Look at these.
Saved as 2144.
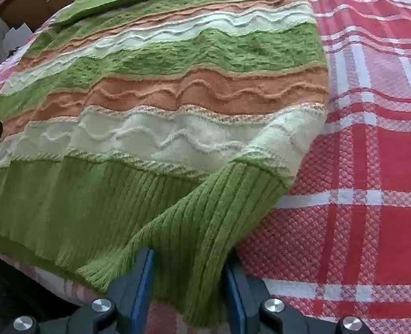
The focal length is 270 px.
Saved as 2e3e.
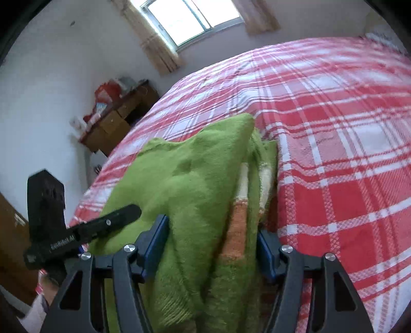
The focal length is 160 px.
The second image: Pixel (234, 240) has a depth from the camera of 8.5 centimeters.
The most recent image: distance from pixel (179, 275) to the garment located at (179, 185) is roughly 6.9 centimeters
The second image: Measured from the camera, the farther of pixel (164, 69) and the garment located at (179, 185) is pixel (164, 69).
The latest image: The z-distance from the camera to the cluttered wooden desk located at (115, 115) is 145.0 centimeters.
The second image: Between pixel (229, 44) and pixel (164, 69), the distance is 89.0 centimeters.
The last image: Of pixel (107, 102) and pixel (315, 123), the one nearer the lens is pixel (315, 123).
